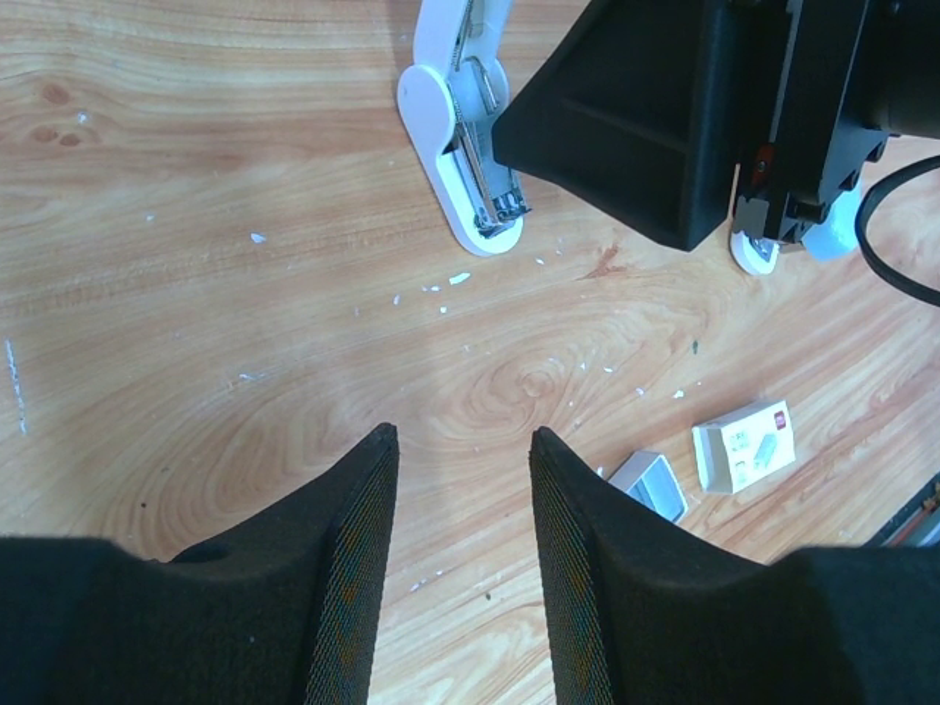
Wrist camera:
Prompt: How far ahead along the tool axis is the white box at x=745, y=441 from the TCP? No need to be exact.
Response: 3 in

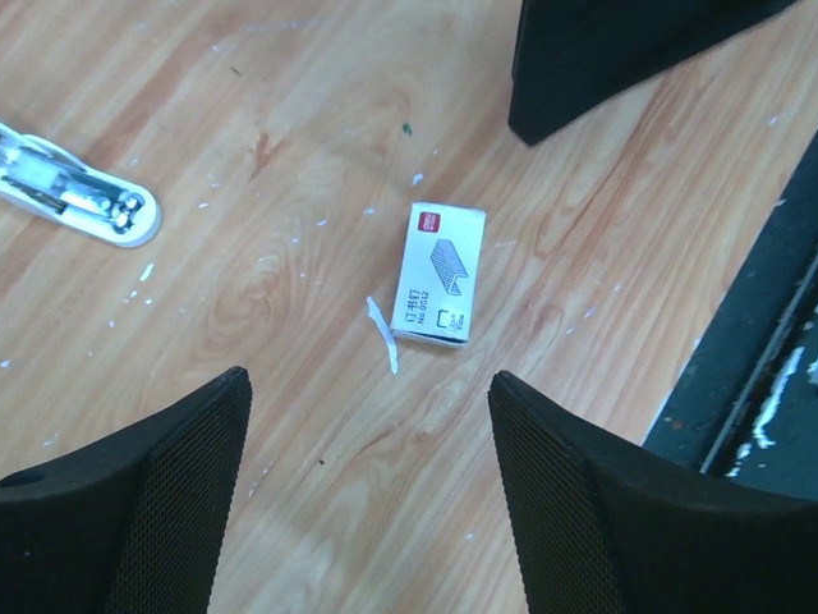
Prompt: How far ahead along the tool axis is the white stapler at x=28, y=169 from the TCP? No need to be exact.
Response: 4 in

